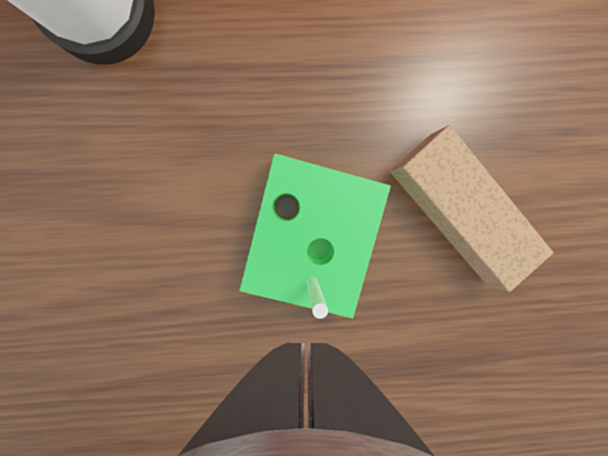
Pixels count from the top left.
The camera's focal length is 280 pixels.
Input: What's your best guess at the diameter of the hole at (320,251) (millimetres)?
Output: Approximately 23 millimeters.
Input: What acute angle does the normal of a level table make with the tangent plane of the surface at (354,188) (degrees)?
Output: Approximately 90 degrees.
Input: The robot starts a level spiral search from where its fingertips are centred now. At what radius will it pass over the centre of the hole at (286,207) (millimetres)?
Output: Approximately 44 millimeters.
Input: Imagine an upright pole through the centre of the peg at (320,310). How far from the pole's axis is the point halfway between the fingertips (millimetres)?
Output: Approximately 23 millimeters.
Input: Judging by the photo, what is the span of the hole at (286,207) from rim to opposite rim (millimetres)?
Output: Approximately 23 millimeters.
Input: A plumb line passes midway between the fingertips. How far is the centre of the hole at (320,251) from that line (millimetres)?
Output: Approximately 21 millimeters.
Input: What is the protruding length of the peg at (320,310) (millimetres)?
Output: Approximately 63 millimeters.
